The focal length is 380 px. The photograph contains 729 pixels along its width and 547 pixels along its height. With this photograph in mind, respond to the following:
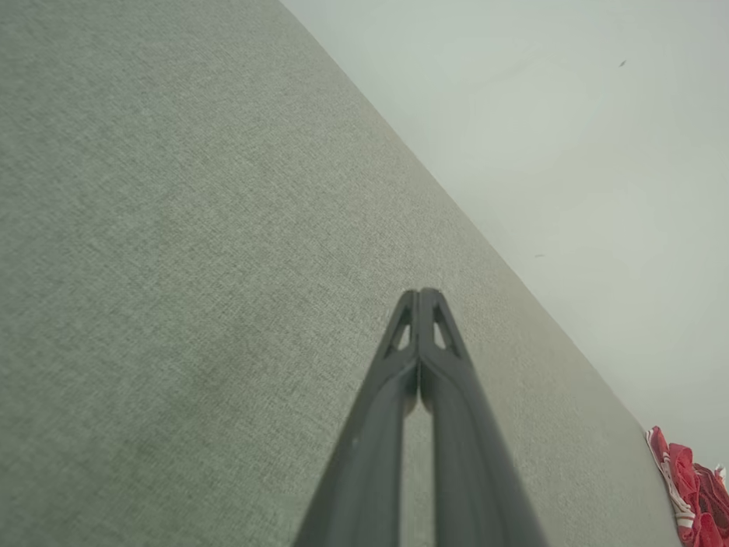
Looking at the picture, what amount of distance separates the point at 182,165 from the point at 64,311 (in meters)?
0.107

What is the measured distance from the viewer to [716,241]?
54.1 centimetres

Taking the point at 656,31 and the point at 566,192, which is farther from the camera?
the point at 566,192

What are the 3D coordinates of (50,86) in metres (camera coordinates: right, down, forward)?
(-0.149, -0.089, 0.195)

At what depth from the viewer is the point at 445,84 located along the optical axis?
0.551 meters

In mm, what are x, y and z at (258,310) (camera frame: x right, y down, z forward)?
(-54, 20, 205)

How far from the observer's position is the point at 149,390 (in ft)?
0.502

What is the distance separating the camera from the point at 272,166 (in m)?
0.279

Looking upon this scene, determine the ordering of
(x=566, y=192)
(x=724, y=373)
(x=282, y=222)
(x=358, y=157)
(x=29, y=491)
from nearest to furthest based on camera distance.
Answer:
(x=29, y=491)
(x=282, y=222)
(x=358, y=157)
(x=566, y=192)
(x=724, y=373)

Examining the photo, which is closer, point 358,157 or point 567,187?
point 358,157

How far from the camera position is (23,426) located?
12.6 cm

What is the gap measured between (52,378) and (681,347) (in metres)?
0.887

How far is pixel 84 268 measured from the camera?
0.529ft

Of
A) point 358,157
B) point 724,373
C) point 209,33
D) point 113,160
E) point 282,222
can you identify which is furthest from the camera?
point 724,373

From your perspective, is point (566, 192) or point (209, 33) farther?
point (566, 192)

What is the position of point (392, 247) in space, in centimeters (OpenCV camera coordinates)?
(2.5, -2.3, 33.1)

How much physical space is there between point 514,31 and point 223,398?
570 mm

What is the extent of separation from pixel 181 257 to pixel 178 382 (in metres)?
0.062

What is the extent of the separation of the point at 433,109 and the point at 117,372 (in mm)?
547

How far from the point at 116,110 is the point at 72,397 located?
15.1cm

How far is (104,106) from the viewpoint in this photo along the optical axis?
0.689 ft

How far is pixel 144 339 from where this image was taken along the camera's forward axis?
0.162m

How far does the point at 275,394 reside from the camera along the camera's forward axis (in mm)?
186
